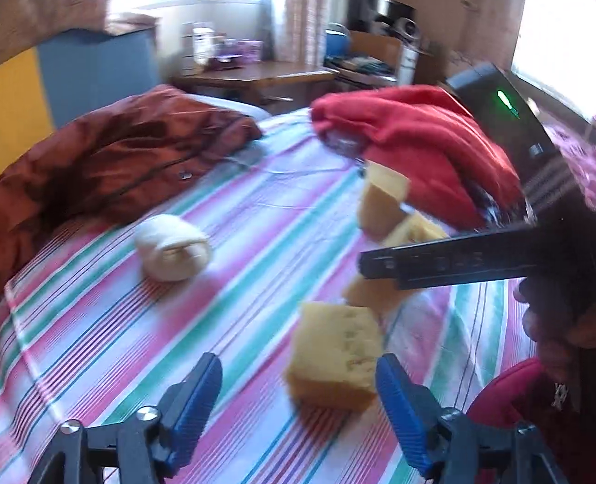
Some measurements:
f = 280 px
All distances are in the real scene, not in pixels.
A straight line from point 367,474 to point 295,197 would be 29.2 cm long.
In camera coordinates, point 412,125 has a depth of 34.9 cm.
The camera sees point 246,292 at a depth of 23.2 cm.
